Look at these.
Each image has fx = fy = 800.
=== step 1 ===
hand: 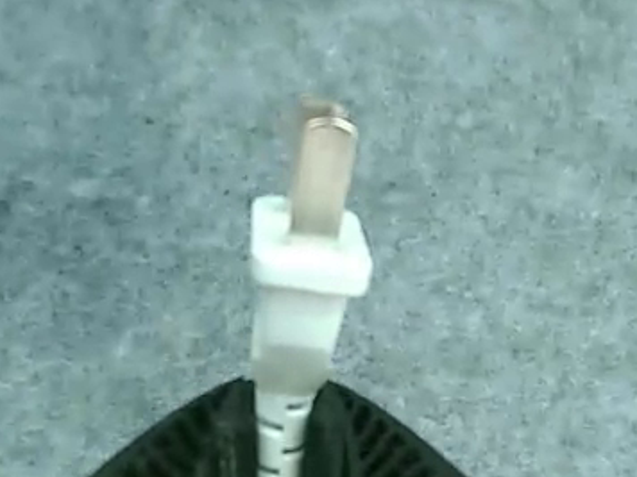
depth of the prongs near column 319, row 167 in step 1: 0.10 m
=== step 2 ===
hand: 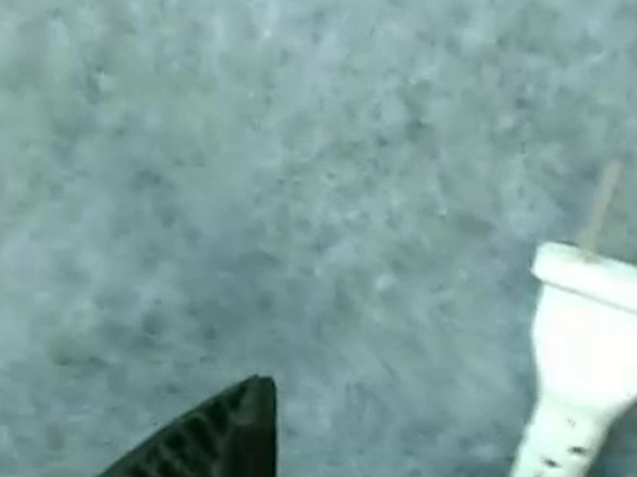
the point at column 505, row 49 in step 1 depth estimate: 0.17 m
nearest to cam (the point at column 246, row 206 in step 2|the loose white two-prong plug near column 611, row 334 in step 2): The loose white two-prong plug near column 611, row 334 in step 2
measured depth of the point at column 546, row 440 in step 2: 0.12 m
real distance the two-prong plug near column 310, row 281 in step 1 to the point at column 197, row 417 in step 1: 0.03 m
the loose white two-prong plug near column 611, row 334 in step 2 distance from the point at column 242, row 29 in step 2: 0.08 m
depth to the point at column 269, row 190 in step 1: 0.17 m
